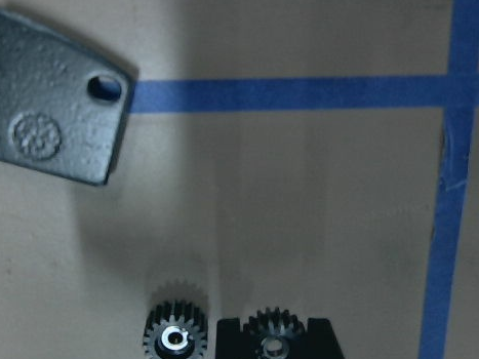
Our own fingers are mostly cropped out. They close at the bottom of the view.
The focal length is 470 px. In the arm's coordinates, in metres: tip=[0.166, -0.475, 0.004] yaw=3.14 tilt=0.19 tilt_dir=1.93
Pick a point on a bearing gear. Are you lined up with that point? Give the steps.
Bearing gear: pixel (175, 327)
Spot straight below the gripper: (273, 348)
Offset right in the picture ~ -0.033 m
Offset up in the picture ~ 0.009 m
Picture right, in the arm's axes = (cos(yaw), sin(yaw)) = (cos(3.14), sin(3.14)) = (-1.000, 0.002)
Picture up, in the arm's axes = (-sin(yaw), cos(yaw)) = (-0.002, -1.000)
Move = offset right * picture right + offset up * picture up = -0.033 * (-1.000, 0.002) + 0.009 * (-0.002, -1.000) = (0.033, -0.009) m
Goal = tip + move = (0.166, -0.475) + (0.033, -0.009) = (0.199, -0.484) m
Length of the move = sqrt(0.033**2 + (-0.009)**2) = 0.034 m
Lined up (within 0.02 m)? 0.034 >= 0.02, so no
